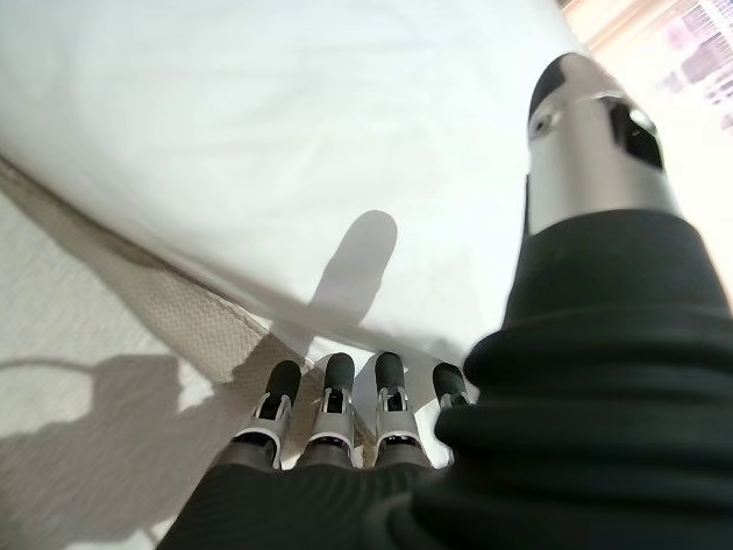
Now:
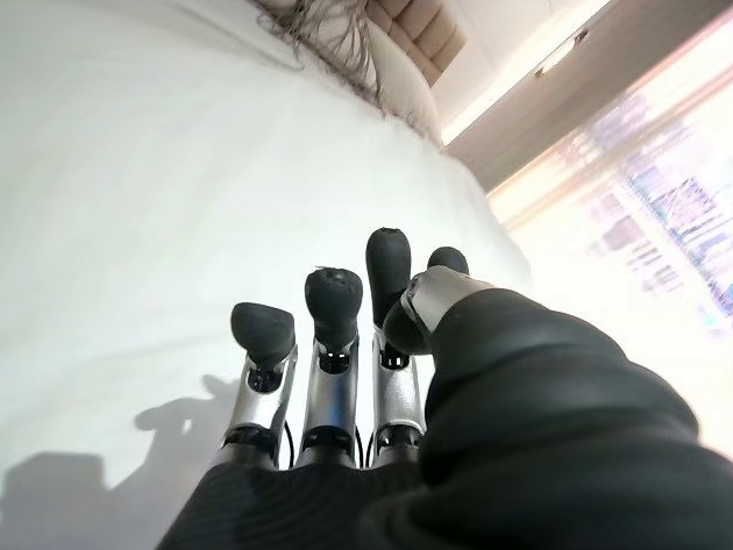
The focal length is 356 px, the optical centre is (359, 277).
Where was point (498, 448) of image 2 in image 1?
on the gripper
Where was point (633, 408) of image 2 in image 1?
on the gripper
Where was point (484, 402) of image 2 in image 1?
on the gripper
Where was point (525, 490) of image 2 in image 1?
on the gripper
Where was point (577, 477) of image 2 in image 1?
on the gripper
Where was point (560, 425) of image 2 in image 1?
on the gripper
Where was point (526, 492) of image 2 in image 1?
on the gripper
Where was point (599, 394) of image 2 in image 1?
on the gripper
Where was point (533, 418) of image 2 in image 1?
on the gripper
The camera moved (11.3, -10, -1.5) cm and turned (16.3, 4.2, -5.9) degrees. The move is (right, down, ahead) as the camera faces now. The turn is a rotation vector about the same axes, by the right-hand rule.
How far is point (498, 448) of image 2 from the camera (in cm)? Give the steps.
Match in image 1: it moves with the camera, so can't triangulate
Estimated depth ≈ 4.8 cm
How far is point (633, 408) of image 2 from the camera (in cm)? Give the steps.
Match in image 1: it moves with the camera, so can't triangulate
Estimated depth ≈ 4.6 cm
